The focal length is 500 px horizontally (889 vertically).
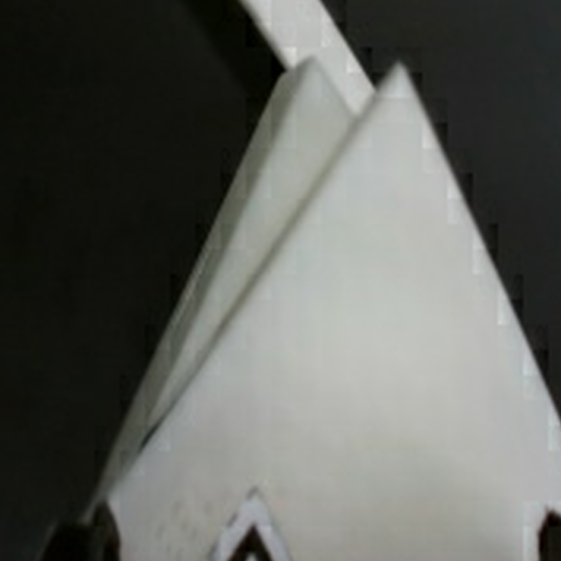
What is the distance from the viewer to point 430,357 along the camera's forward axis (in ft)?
0.302

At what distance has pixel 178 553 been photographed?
90 millimetres

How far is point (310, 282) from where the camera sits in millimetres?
91

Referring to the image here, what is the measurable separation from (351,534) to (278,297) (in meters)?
0.029

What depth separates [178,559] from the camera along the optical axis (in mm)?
90

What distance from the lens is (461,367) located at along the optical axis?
0.092 metres

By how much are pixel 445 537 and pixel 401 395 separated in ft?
0.059

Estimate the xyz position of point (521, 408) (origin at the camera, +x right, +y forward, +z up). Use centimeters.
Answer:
(4.6, 9.3, -1.4)

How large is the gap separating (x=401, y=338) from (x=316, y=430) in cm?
1.9

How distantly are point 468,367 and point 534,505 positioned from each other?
21 millimetres

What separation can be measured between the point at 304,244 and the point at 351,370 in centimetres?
1.6

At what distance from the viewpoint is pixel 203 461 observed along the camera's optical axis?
9.1 centimetres

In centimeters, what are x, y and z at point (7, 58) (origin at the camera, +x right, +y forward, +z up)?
(-8.7, 16.4, 4.0)

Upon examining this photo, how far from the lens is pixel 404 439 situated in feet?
0.303

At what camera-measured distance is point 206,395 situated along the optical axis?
91mm

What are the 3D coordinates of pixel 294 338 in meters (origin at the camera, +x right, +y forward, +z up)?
(0.003, 0.091, -0.006)

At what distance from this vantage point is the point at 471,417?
9.3cm
